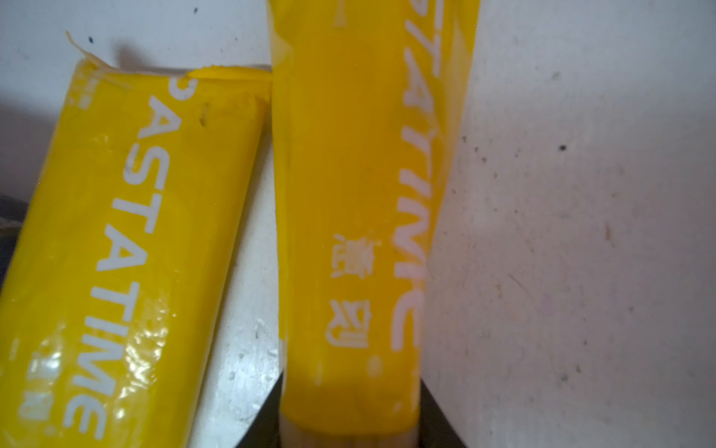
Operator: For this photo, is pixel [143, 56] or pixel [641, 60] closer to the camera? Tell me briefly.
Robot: The closer one is pixel [641, 60].
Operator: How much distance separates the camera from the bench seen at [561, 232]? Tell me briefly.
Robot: I'd say 9.9 centimeters.
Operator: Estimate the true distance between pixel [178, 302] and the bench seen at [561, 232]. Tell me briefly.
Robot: Close to 14.9 centimeters.
